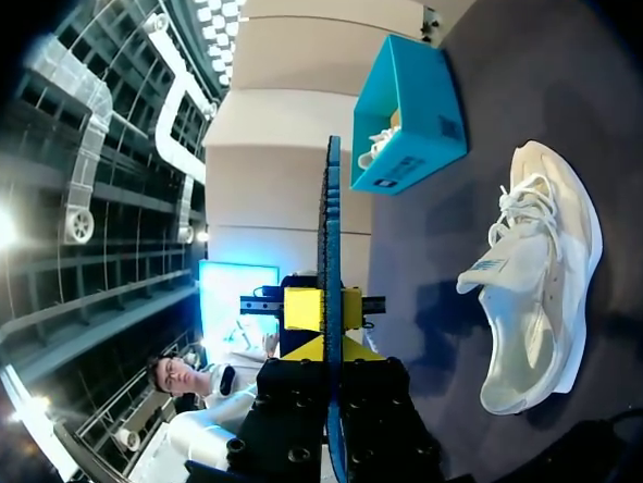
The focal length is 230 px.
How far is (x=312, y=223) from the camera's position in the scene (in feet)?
6.280

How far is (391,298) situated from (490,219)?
429mm

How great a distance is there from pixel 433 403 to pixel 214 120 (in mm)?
2165

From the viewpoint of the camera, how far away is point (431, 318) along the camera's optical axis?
42.9 centimetres

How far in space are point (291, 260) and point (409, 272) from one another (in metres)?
1.447

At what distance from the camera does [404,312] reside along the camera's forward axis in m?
0.561

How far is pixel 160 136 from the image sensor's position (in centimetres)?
412.1

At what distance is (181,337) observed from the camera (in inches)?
233.54

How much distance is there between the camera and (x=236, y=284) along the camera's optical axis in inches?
65.22

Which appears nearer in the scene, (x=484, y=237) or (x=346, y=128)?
(x=484, y=237)

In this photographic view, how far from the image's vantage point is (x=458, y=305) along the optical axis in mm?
346

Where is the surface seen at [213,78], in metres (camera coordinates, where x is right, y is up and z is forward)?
(-3.106, 4.633, 4.759)

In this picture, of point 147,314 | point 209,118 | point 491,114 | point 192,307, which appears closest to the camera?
point 491,114

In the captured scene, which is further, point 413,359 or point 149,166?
point 149,166

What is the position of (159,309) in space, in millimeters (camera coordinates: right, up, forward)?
(-4534, -1804, 4996)

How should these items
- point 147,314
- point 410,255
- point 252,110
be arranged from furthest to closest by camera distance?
1. point 147,314
2. point 252,110
3. point 410,255

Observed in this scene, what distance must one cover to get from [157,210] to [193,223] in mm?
1476

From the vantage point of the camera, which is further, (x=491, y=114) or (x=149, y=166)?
(x=149, y=166)

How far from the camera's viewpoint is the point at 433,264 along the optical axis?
0.448m

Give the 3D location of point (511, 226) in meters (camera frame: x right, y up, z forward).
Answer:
(0.177, 0.016, 0.159)

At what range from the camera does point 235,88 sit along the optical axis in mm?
1737

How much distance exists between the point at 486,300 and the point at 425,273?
0.320 meters

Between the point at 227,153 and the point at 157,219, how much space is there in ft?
17.968
